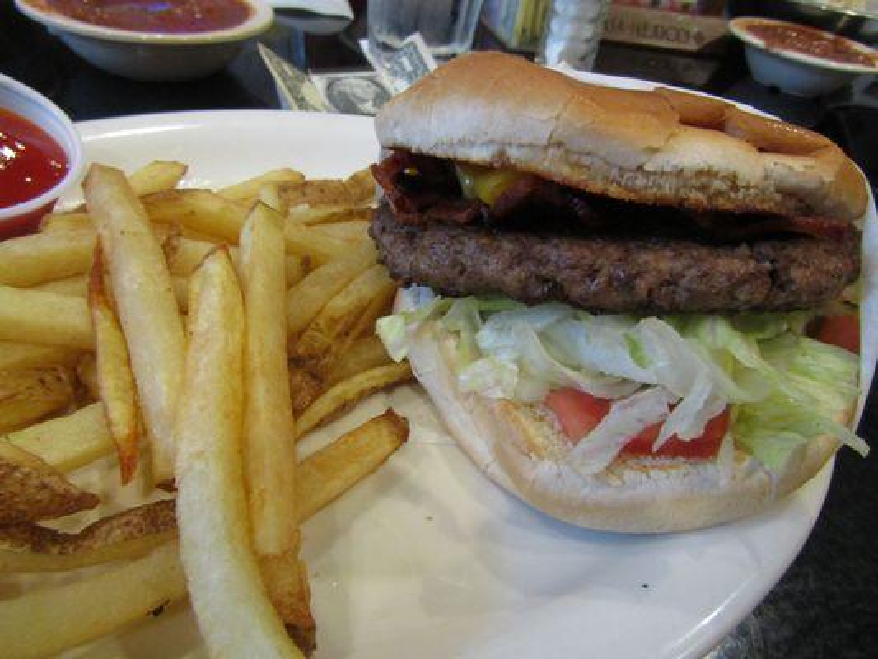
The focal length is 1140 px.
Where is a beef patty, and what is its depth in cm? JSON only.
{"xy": [618, 269], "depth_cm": 28.0}
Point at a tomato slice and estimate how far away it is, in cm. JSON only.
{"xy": [595, 409], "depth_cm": 29.0}
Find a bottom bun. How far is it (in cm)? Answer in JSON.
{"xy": [615, 488], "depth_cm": 28.5}
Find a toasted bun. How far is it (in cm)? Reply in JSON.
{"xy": [620, 139], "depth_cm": 26.9}
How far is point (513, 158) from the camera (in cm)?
27.5
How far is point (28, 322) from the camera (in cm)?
27.8
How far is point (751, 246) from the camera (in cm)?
29.1
